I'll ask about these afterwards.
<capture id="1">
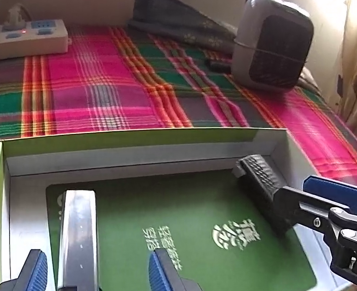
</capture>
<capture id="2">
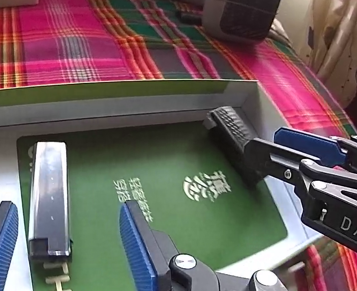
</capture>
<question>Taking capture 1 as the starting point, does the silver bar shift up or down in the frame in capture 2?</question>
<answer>up</answer>
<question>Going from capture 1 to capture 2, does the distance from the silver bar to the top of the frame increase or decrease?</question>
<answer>decrease</answer>
